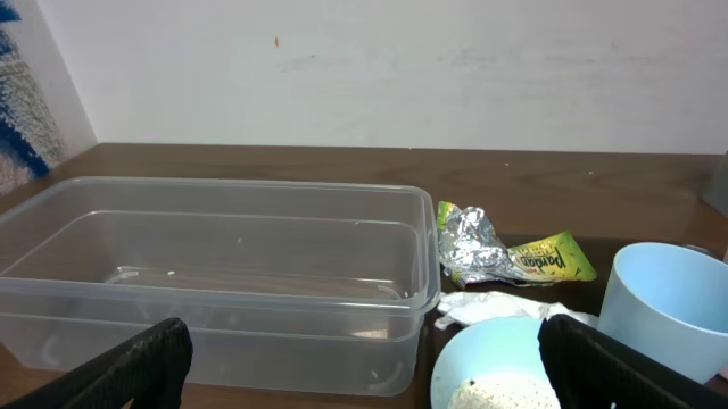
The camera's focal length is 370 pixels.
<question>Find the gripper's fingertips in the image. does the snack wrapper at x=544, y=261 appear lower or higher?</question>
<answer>In the image, the snack wrapper at x=544, y=261 appears higher than the gripper's fingertips.</answer>
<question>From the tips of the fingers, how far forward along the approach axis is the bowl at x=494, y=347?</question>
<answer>Something like 10.5 cm.</answer>
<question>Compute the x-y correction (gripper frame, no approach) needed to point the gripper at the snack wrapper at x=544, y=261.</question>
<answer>Go 16.7 cm right and 12.8 cm down.</answer>
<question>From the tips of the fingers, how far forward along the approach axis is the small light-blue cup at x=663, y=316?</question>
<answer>Something like 7.9 cm.</answer>
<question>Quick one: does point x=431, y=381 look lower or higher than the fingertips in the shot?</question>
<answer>Point x=431, y=381 is lower in the shot.</answer>
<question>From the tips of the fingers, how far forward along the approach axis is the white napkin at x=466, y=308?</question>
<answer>Something like 14.5 cm.</answer>
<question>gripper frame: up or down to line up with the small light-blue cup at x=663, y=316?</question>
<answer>Go down.</answer>
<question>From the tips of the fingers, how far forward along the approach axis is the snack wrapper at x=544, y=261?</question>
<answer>Something like 21.7 cm.</answer>
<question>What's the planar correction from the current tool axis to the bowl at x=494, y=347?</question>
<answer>Move 8.4 cm right and 11.8 cm down.</answer>
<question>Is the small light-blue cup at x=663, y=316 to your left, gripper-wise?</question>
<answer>Nope.</answer>
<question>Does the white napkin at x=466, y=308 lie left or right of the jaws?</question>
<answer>Right, judging by the image.</answer>
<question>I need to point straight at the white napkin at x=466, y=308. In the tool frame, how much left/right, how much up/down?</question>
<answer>It's 7.6 cm right and 12.0 cm down.</answer>
